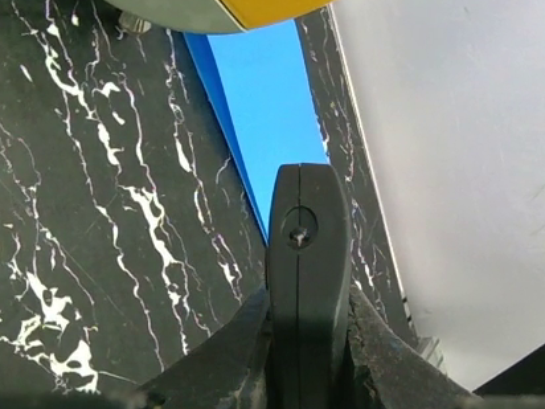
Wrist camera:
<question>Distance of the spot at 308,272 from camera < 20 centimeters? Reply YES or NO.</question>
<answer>YES</answer>
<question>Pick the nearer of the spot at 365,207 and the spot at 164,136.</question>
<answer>spot at 164,136</answer>
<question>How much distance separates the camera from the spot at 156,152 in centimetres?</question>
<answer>43.2</answer>
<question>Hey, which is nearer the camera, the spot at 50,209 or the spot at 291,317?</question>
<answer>spot at 291,317</answer>
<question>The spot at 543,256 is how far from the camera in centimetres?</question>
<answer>72.4</answer>
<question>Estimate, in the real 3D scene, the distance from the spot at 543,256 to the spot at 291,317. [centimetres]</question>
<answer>72.6</answer>
